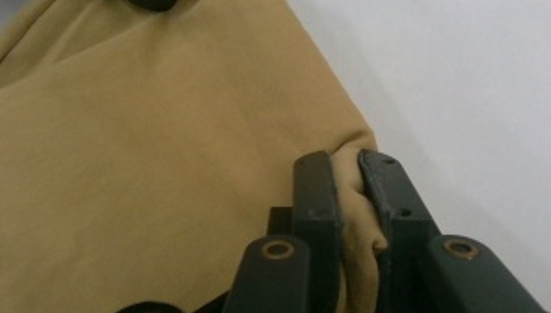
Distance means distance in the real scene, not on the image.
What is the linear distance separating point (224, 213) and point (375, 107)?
71mm

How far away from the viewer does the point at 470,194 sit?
13.0 cm

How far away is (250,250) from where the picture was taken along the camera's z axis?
0.069 metres

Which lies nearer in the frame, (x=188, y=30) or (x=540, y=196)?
(x=540, y=196)

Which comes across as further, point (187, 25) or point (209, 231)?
point (187, 25)

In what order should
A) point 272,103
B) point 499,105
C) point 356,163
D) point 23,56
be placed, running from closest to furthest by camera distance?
point 356,163
point 272,103
point 499,105
point 23,56

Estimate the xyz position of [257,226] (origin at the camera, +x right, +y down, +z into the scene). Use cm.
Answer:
(-0.5, 1.9, 11.3)

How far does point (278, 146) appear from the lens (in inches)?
4.64

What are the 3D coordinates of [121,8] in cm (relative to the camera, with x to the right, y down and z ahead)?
(-6.3, -6.1, 17.2)

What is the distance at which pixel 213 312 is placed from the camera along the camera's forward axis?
0.216 ft

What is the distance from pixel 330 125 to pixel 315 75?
1.9cm

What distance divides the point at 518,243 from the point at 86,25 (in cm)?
18.2

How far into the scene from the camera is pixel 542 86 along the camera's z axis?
0.143 metres

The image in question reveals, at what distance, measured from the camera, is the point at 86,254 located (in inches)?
4.61

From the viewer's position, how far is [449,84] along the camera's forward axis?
14.9 centimetres

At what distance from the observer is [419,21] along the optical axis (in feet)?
0.537

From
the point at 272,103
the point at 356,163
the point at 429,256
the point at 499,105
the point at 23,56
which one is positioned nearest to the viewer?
the point at 429,256

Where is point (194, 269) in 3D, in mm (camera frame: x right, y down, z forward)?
(-21, 30, 110)

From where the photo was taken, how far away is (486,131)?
0.139 meters

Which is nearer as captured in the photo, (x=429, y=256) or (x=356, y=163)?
(x=429, y=256)

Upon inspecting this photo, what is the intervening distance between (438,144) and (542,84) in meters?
0.048
